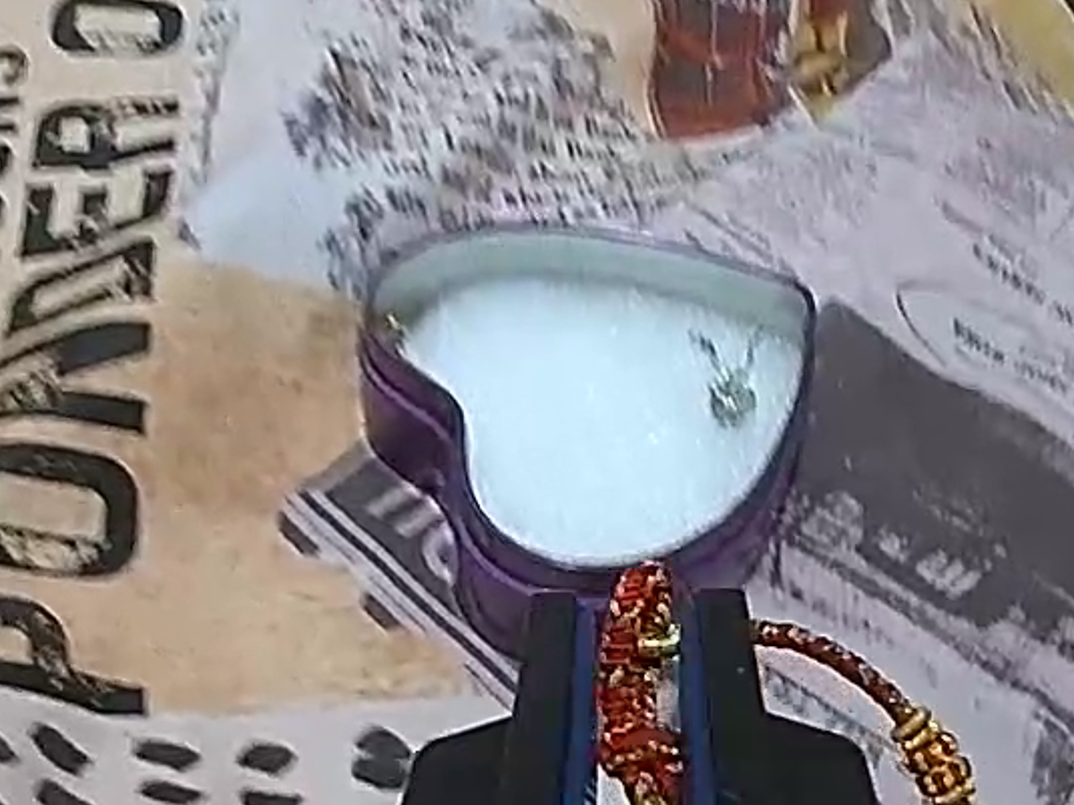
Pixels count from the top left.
width (the white foam) (centimetres) ... 7.3
the white foam distance to camera (centimetres) ... 25.3
the purple heart-shaped box distance from lens (centimetres) ... 25.4
Euclidean distance the white foam at (601, 452) to the purple heart-shaped box at (412, 416) (centimetres) ... 4.0
